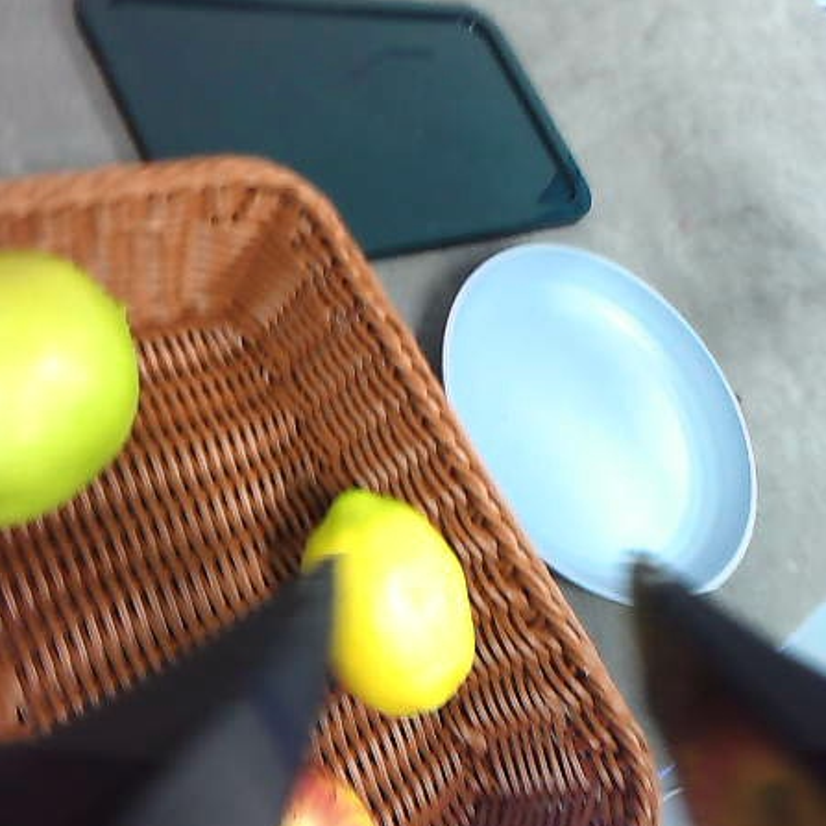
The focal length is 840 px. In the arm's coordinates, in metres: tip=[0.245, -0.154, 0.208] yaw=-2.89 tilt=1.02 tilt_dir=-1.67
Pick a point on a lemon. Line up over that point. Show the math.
Lemon: at (400, 605)
Where the gripper would land: (192, 775)
Offset right in the image ≈ 0.044 m
Offset up in the image ≈ 0.046 m
Image right, in the arm's axes = (cos(yaw), sin(yaw)) = (cos(-2.89), sin(-2.89)) = (-0.969, -0.249)
Image up, in the arm's axes = (-sin(yaw), cos(yaw)) = (0.249, -0.969)
Move = offset right × image right + offset up × image up = 0.044 × (-0.969, -0.249) + 0.046 × (0.249, -0.969) = (-0.031, -0.056) m
Goal = tip + move = (0.245, -0.154) + (-0.031, -0.056) = (0.214, -0.210) m
Distance to move = √((-0.031)² + (-0.056)²) = 0.064 m
Lined up before the move (within 0.02 m)? 0.064 ≥ 0.02, so no
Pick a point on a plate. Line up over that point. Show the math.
Plate: at (601, 420)
Where the gripper would land: (192, 775)
Offset right in the image ≈ 0.187 m
Offset up in the image ≈ 0.196 m
Image right, in the arm's axes = (cos(yaw), sin(yaw)) = (cos(-2.89), sin(-2.89)) = (-0.969, -0.249)
Image up, in the arm's axes = (-sin(yaw), cos(yaw)) = (0.249, -0.969)
Move = offset right × image right + offset up × image up = 0.187 × (-0.969, -0.249) + 0.196 × (0.249, -0.969) = (-0.132, -0.236) m
Goal = tip + move = (0.245, -0.154) + (-0.132, -0.236) = (0.113, -0.390) m
Distance to move = √((-0.132)² + (-0.236)²) = 0.270 m
Lined up before the move (within 0.02 m)? 0.270 ≥ 0.02, so no
